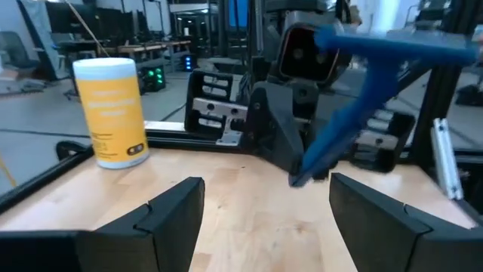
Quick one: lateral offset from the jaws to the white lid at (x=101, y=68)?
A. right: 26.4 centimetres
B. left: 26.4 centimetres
B

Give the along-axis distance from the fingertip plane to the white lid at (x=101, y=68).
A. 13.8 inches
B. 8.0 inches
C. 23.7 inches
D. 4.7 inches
A

